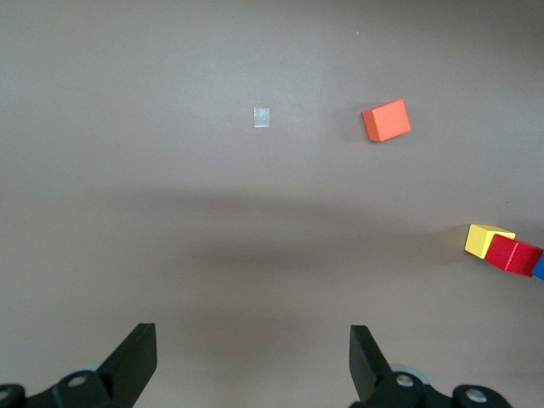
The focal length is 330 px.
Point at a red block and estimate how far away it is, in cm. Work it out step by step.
Pixel: (514, 257)
Edges: (508, 271), (519, 241)
Size in the image = √((519 − 508)² + (271 − 241)²) = 32 px
Actual size ≈ 4.9 cm
Depth = focal length × actual size ÷ size in the image = 330 × 4.9 ÷ 32 = 50.5 cm
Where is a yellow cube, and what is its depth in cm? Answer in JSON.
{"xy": [480, 234], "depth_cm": 55.6}
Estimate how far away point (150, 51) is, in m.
0.488
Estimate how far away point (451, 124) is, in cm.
54.3
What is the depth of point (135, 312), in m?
0.571
